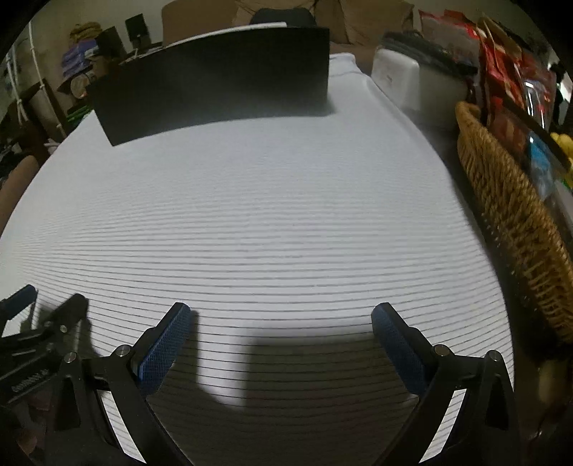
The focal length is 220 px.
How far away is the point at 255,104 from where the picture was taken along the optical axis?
0.228m

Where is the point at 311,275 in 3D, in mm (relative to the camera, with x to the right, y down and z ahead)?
(17, 22, 125)

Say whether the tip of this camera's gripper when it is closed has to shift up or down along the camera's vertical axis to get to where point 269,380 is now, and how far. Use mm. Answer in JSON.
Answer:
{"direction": "down", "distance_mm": 34}

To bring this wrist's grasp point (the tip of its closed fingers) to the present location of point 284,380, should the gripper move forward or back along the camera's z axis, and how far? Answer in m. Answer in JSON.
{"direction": "back", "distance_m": 0.036}

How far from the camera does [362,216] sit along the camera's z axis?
0.148 meters

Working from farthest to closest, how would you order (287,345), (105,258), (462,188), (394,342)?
(462,188) > (105,258) > (287,345) > (394,342)

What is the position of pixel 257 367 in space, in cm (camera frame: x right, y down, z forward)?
(-1.2, 6.5, 9.7)

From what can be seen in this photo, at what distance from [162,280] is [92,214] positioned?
137mm

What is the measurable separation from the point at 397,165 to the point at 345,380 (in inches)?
7.26

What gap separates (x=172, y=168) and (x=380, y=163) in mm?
201

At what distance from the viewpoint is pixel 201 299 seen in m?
0.119

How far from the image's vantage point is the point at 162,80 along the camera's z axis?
7.23 inches

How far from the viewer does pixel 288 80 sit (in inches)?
7.94

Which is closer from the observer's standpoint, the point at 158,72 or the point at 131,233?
the point at 131,233

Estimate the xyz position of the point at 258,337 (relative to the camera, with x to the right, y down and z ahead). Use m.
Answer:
(-0.012, 0.052, 0.106)

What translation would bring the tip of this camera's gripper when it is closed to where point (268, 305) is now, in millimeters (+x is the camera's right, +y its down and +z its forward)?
(-8, 0, -13)

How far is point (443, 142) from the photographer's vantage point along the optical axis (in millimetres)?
217

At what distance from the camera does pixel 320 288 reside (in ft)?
0.395

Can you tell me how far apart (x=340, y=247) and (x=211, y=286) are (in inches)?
3.21

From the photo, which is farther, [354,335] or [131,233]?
[131,233]

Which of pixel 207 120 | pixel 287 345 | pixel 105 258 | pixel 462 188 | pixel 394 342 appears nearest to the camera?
pixel 394 342

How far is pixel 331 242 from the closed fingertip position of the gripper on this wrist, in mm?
46

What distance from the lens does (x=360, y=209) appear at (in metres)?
0.151

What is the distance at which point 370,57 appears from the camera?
696mm

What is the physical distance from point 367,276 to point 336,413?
80 mm

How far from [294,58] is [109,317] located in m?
0.288

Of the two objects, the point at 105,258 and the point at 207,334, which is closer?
the point at 207,334
